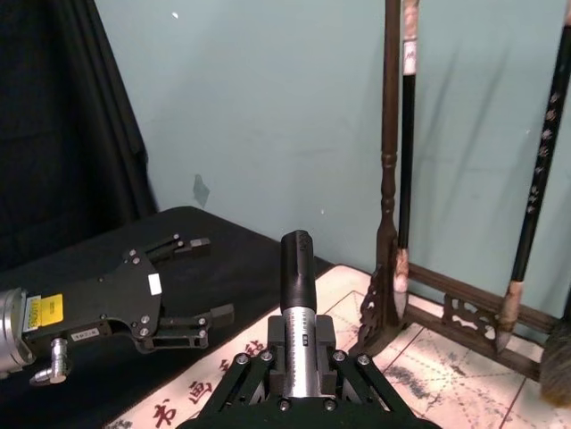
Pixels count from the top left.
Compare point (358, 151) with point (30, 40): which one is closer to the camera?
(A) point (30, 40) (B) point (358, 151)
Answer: B
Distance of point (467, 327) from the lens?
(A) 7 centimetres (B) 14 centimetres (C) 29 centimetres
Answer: C
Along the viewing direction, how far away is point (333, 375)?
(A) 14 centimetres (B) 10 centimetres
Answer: A
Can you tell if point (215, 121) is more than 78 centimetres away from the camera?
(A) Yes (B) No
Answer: B
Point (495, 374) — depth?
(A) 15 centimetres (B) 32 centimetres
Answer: B
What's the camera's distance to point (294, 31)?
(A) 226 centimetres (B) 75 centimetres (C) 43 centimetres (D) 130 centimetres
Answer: C
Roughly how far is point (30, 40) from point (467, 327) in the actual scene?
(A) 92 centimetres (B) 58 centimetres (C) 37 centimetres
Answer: A
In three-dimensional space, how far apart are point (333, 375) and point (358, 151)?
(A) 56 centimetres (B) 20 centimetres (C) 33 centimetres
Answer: C
